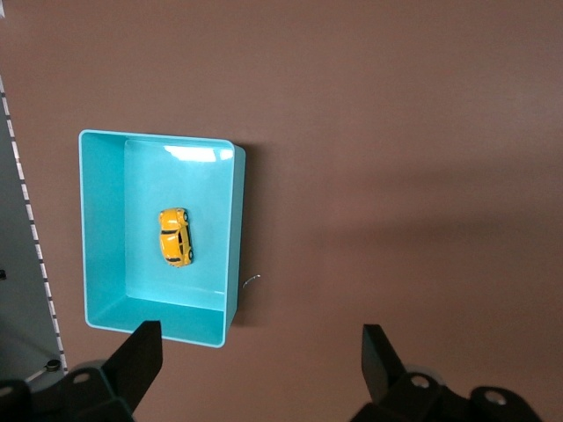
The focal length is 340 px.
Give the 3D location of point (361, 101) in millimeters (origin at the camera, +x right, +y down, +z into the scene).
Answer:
(123, -182, 545)

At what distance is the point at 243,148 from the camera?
583 millimetres

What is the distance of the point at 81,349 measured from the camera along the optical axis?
0.689 m

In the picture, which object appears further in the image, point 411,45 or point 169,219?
point 169,219

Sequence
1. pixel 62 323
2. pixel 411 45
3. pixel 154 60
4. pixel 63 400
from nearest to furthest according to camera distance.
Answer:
1. pixel 63 400
2. pixel 411 45
3. pixel 154 60
4. pixel 62 323

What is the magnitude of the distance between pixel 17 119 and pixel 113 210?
0.262 m

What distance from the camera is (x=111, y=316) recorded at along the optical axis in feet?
1.955

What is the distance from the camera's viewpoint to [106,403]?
90mm

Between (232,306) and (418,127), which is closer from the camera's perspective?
(418,127)

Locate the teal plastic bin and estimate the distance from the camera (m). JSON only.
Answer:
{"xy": [230, 229], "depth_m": 0.521}

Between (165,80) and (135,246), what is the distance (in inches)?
12.05

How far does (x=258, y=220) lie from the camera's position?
0.598m

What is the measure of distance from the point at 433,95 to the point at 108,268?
0.618m

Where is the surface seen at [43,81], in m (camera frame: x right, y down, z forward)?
(-0.437, -0.243, 0.613)

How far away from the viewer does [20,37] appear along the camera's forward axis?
60.7 cm

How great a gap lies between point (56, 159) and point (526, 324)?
880mm

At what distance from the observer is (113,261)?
0.613m

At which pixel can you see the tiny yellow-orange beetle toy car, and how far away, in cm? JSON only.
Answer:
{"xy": [174, 236], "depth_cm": 58.7}

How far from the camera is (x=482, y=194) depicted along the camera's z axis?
54.1 centimetres
